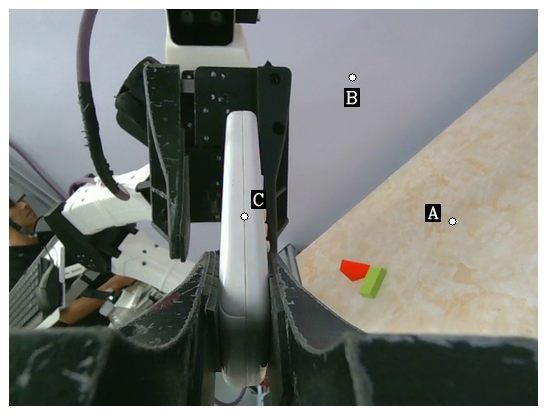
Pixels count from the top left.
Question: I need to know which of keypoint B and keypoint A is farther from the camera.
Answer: keypoint B

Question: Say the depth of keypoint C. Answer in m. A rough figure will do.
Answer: ~0.13 m

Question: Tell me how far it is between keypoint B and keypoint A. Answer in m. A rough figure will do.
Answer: ~0.35 m

